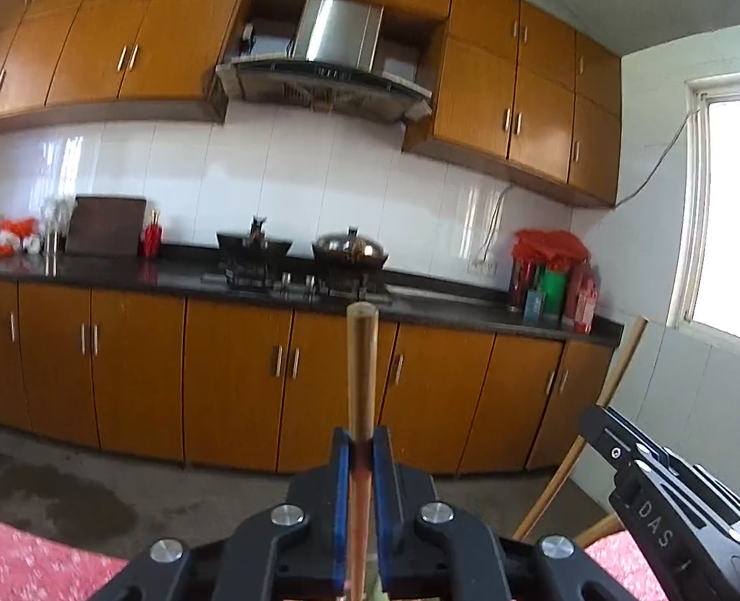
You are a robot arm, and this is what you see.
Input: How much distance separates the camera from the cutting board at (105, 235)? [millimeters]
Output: It's roughly 1492 millimeters from the lens.
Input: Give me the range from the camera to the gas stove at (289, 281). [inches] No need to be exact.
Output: Its depth is about 57 inches.
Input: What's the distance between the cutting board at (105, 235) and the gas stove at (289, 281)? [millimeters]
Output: It's about 952 millimeters.
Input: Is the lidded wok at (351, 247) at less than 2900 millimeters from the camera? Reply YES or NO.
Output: YES
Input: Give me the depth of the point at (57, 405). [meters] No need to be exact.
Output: Depth: 1.12 meters.
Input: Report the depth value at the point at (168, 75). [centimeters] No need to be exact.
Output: 119 centimeters, roughly.
